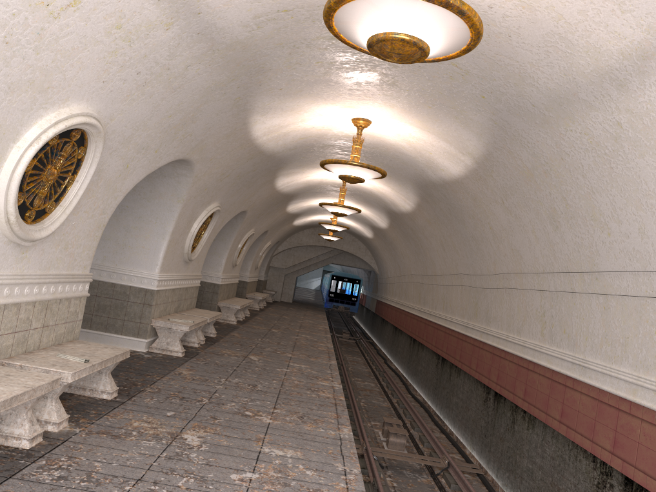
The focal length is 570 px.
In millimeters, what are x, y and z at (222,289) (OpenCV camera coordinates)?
(-2853, 1190, 15523)

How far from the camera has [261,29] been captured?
5191 mm

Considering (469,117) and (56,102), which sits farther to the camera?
(469,117)

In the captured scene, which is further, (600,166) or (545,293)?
(545,293)

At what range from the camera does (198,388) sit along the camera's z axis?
709 centimetres

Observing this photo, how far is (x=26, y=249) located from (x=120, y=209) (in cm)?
417

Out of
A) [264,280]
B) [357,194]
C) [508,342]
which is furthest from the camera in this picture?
[264,280]

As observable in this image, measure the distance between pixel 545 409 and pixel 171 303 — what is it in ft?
20.7

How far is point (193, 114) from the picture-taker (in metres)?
6.39

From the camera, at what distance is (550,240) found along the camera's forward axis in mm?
7087

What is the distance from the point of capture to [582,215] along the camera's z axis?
6.09 m

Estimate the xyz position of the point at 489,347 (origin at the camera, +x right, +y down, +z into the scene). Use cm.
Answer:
(277, 175, 983)

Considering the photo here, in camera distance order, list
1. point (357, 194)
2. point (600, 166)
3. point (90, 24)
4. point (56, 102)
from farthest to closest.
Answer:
point (357, 194) → point (600, 166) → point (56, 102) → point (90, 24)

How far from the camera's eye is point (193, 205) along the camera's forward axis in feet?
30.6

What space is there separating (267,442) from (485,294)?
6.07m

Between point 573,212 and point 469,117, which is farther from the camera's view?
point 469,117

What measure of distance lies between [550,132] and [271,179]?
735cm

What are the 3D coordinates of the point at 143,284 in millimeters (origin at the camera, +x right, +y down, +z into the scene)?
(-2891, 596, 8965)

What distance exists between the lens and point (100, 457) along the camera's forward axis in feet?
14.2

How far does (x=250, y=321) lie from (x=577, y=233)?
11.5 m

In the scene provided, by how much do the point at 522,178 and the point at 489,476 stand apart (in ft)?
15.6

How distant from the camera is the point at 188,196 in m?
8.73

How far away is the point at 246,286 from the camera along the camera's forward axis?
20940 mm
